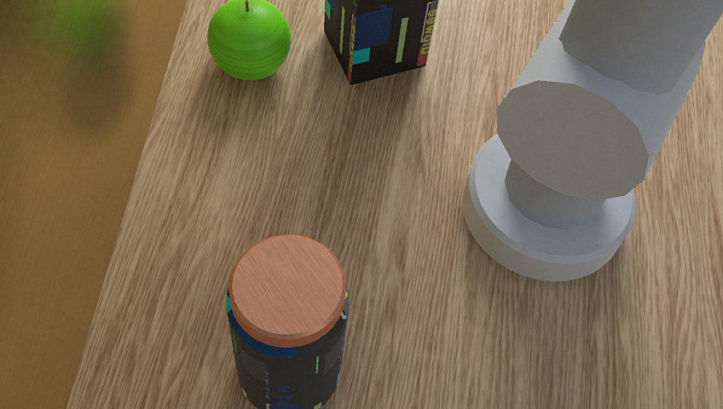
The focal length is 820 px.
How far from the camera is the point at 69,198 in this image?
1.605 feet

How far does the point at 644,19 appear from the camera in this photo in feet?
1.355

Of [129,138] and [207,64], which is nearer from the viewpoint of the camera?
[129,138]

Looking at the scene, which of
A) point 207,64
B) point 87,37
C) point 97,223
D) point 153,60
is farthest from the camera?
point 207,64

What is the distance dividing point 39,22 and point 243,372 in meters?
0.229

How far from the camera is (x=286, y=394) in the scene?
491 millimetres

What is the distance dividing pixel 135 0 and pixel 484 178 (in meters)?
0.281

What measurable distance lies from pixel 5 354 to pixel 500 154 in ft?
1.204

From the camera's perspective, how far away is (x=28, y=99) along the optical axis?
414mm

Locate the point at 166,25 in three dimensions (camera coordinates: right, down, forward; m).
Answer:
(-0.159, -0.146, 0.669)

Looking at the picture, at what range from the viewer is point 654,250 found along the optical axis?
0.622 meters

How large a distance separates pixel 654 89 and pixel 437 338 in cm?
22.4

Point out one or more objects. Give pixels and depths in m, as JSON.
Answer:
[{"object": "jar", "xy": [287, 322], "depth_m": 0.430}]

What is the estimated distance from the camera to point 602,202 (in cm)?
58.0

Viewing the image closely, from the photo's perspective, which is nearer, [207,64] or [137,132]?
[137,132]

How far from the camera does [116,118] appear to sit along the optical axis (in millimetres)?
563

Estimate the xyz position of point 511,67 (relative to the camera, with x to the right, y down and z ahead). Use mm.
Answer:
(130, -119, 712)

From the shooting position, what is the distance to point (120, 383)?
53.9 cm
